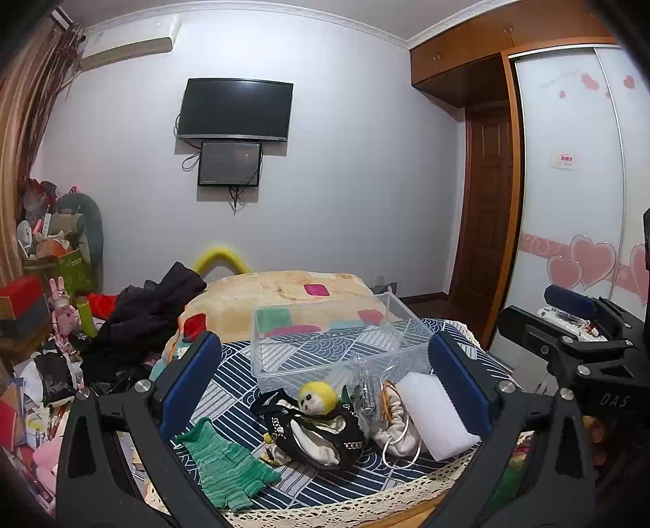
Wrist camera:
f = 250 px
From the lens, the blue patterned cloth at column 240, row 378 is about 34 cm away.
The distance separating the green knit glove at column 224, row 463 and the blue patterned cloth at column 240, row 378 is roughly 16 cm.
Measured from the camera, the closer of the beige blanket at column 284, row 293 and the cream drawstring pouch at column 396, row 431 is the cream drawstring pouch.
Relative to the camera, the white foam block at column 439, row 414 sits at a depth of 21 cm.
Measured from the camera, the surface at column 475, row 254 is 204 cm away.
Measured point to point, the white foam block at column 439, row 414 and the cream drawstring pouch at column 396, row 431 are 5 cm apart.
Between the surface at column 473, row 114 and the green knit glove at column 224, row 463, the nearer to the camera turns out to be the green knit glove at column 224, row 463.
In this photo, of the surface at column 462, row 220 and the surface at column 321, row 146, the one closer to the camera is the surface at column 321, row 146.
